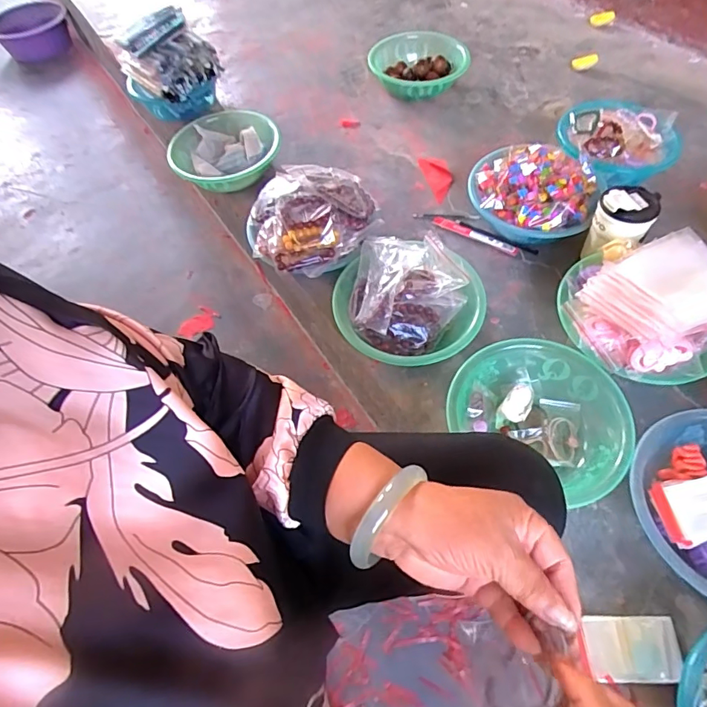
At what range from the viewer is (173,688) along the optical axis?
0.676ft

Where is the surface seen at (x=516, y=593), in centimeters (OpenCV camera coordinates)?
(9.7, 14.2, 27.7)

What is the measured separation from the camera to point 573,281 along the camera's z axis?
0.740m

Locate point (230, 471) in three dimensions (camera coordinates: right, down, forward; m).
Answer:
(-0.071, 0.068, 0.269)

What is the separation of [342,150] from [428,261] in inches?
16.90

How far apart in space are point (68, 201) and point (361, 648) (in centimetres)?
148.3

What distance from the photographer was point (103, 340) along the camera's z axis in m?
0.225

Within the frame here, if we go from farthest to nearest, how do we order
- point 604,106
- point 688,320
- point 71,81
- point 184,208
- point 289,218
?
1. point 71,81
2. point 184,208
3. point 604,106
4. point 289,218
5. point 688,320

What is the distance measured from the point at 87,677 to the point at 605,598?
0.600 metres

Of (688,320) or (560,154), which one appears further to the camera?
(560,154)

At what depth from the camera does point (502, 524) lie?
0.280 m

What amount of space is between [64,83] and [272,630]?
7.729 ft

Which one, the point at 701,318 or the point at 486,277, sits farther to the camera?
the point at 486,277

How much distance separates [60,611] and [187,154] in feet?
3.494

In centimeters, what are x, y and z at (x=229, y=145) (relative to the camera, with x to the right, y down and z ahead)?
(-28.9, -48.3, 108.6)

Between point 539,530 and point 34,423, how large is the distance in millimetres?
282

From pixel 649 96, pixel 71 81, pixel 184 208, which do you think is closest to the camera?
pixel 649 96

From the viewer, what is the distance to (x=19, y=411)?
19.6 cm

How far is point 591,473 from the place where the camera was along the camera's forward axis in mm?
632

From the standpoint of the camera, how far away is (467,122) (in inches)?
44.20

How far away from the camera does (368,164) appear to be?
1044 millimetres

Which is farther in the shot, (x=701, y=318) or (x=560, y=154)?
(x=560, y=154)

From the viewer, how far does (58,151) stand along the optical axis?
1.550 m
